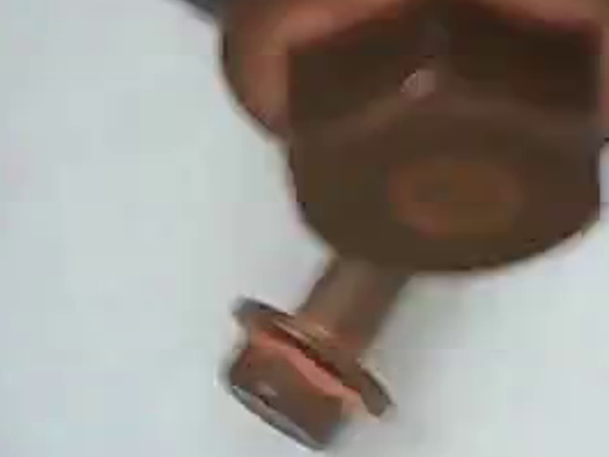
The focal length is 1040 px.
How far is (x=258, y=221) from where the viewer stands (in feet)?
0.884

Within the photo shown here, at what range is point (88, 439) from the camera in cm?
27.2

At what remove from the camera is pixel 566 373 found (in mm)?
277

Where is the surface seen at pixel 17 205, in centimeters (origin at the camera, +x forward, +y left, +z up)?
(26.7, 7.5, 0.6)

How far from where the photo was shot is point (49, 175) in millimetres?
267

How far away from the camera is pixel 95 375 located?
0.889 ft

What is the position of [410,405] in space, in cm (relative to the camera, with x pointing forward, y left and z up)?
(27.5, -2.8, -4.6)

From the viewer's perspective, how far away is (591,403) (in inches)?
10.94

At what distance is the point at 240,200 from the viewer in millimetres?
269

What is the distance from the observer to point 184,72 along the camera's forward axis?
267mm

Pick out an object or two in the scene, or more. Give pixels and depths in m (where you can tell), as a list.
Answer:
- white sheet [19, 301]: 0.268 m
- copper bolt [446, 104]
